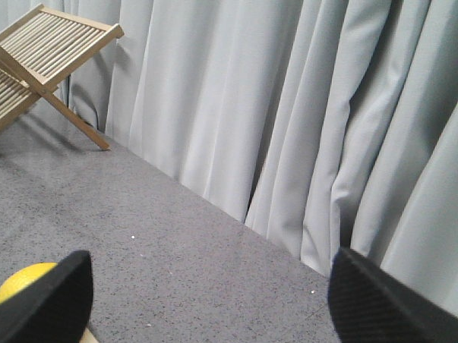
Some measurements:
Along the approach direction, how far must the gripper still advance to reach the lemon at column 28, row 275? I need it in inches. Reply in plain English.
About 6.8 inches, forward only.

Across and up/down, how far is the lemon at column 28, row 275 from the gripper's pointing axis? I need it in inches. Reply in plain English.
Go 6.3 inches to the left and 4.8 inches down.

